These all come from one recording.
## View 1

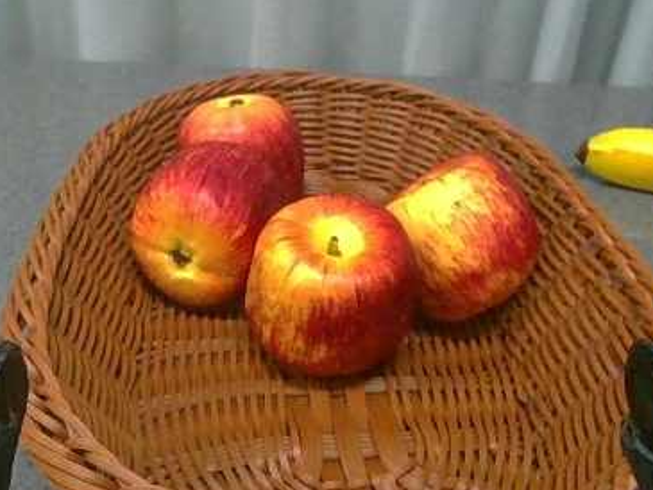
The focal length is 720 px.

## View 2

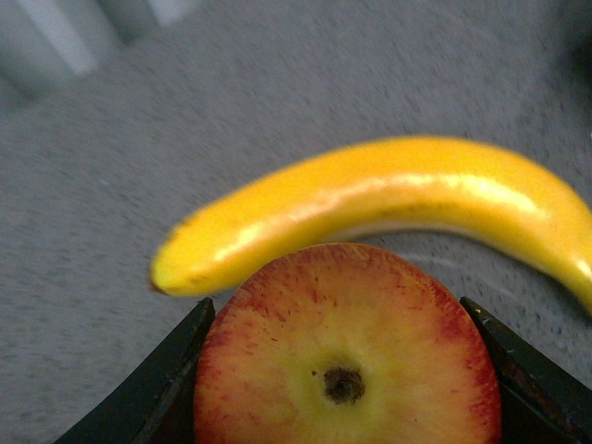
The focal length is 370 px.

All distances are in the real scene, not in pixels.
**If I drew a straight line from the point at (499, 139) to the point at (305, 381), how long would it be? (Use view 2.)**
Around 17.8 centimetres, point to point.

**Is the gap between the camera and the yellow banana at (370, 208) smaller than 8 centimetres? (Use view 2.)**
Nope

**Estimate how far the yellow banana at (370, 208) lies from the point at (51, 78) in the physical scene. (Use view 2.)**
Just about 25.3 centimetres.

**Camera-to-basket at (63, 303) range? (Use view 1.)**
25.4 centimetres or so.

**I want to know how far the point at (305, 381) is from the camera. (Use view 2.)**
The depth is 6.7 centimetres.

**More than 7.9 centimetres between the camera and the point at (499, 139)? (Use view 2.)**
Yep

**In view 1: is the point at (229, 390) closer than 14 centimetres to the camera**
Nope

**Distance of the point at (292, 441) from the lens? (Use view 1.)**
The camera is 27.0 centimetres from the point at (292, 441).

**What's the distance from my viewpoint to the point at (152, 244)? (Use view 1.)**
Approximately 30.4 centimetres.

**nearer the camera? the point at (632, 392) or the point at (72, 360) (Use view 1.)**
The point at (632, 392), by the look of it.

